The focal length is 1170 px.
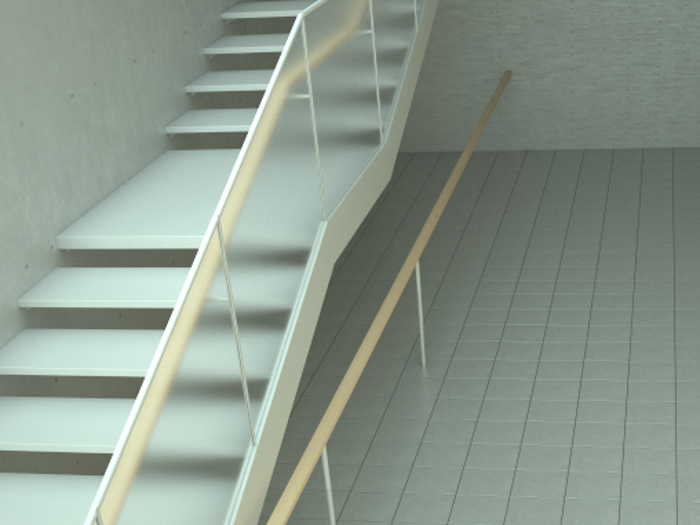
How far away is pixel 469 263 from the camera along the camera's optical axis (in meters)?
10.5

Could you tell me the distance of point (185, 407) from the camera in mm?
4467

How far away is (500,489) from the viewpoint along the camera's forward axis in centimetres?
684

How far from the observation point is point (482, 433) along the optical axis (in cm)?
753

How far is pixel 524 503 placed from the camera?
21.9ft

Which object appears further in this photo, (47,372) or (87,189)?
(87,189)

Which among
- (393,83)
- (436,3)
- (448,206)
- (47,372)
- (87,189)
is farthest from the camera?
(448,206)

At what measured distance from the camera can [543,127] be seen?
13.7 m

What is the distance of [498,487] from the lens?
6868mm

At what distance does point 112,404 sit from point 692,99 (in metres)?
9.23

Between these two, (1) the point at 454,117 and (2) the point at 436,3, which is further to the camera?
(1) the point at 454,117

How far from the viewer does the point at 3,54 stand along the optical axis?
6466 mm

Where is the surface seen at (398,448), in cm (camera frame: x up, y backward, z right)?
(-117, -745, 31)

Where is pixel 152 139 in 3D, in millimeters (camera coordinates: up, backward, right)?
(756, -8233, -1287)

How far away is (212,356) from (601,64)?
9522 millimetres

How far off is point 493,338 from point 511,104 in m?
5.33

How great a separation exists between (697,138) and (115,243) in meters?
8.46

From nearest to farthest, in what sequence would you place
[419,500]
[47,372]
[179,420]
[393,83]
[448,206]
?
[179,420] < [47,372] < [419,500] < [393,83] < [448,206]

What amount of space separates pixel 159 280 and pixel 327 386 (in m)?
2.25

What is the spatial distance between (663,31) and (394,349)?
596 centimetres

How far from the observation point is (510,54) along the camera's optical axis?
13572mm

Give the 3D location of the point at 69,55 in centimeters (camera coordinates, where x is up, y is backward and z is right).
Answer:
(110, -717, -156)

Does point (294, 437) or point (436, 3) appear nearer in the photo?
point (294, 437)
